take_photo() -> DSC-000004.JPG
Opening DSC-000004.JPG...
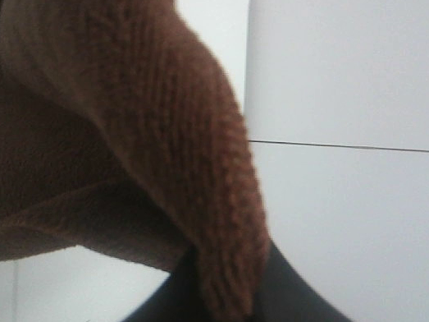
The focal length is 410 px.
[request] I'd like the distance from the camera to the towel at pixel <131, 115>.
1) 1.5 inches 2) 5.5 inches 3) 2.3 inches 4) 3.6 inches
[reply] 4
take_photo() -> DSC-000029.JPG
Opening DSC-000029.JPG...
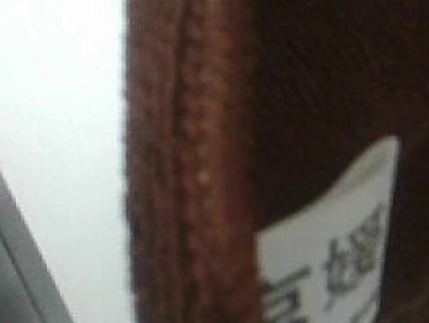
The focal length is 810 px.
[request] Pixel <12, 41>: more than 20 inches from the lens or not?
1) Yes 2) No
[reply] 2
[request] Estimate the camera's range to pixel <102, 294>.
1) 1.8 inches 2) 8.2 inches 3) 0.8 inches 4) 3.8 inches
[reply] 2
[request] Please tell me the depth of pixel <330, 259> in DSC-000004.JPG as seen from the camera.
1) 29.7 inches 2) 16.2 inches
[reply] 1
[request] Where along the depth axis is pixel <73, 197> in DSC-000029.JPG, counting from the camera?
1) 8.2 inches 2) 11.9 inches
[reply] 1
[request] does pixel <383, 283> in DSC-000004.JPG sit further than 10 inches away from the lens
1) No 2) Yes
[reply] 2
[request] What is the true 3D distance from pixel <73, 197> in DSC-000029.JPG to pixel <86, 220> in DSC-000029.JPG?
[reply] 0.3 inches.
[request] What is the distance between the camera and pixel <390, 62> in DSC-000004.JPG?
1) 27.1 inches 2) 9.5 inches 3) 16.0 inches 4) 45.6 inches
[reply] 1
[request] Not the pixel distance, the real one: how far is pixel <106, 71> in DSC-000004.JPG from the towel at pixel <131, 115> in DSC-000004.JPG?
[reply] 0.5 inches.
